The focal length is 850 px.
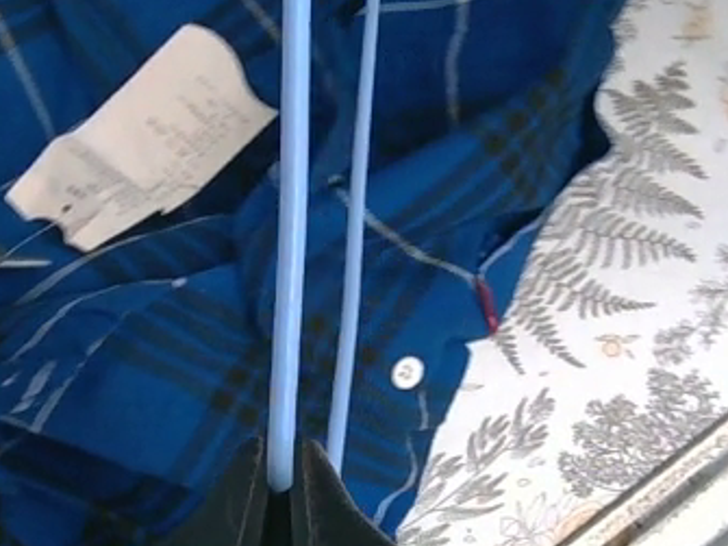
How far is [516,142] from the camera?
0.282 meters

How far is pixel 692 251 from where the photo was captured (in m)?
0.395

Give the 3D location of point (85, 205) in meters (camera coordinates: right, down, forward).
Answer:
(-0.093, -0.023, 0.280)

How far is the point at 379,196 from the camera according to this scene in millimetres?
271

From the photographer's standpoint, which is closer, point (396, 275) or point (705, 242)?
point (396, 275)

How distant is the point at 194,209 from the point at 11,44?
0.108m

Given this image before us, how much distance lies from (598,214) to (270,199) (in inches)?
7.10

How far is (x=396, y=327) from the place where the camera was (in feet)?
0.926

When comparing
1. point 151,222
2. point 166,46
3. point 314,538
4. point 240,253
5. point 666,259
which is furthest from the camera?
point 666,259

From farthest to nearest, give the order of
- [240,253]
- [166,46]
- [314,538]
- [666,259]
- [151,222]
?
[666,259]
[166,46]
[151,222]
[240,253]
[314,538]

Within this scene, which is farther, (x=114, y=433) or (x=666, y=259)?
(x=666, y=259)

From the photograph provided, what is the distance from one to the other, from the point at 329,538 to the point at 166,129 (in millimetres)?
236

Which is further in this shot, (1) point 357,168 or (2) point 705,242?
(2) point 705,242

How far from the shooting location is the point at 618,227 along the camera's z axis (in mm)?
389

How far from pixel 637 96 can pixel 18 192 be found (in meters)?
0.269

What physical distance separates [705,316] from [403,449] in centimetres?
17.3

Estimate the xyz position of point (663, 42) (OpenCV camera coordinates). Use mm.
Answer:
(134, -103, 399)

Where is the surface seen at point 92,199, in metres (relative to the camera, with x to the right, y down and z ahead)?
(-0.092, -0.025, 0.281)

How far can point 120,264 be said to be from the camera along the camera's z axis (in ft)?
0.868

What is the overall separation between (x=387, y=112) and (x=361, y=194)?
0.064 meters

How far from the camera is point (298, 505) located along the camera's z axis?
10.5 cm

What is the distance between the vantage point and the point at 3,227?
0.912 feet

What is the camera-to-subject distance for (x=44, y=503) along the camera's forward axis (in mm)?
286
